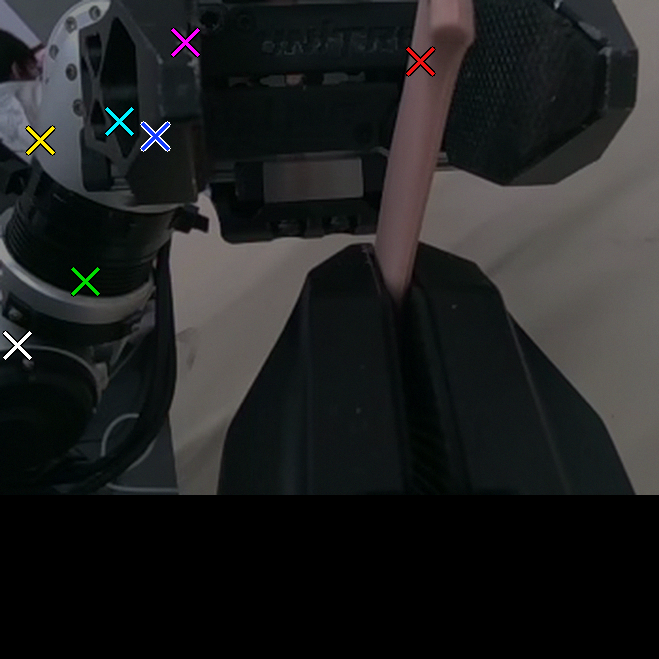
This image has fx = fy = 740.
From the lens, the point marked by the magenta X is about 0.098 metres away.
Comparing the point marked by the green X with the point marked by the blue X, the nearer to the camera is the point marked by the blue X.
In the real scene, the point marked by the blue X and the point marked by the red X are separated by 0.041 metres, point to point.
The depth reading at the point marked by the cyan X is 0.122 metres.
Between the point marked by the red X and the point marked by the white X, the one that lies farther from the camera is the point marked by the white X.
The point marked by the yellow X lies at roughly 0.249 metres from the camera.
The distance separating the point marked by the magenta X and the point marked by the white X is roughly 0.218 metres.
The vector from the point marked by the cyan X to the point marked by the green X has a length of 0.168 metres.
